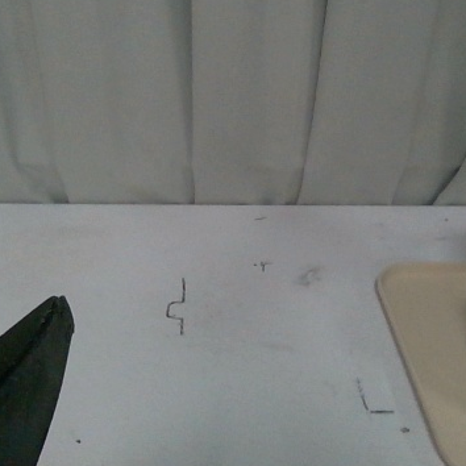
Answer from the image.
TCP centering move for the plate seen at (440, 328): Right by 0.172 m; down by 0.253 m.
tool tip to the plate seen at (440, 328) along axis: 0.247 m.
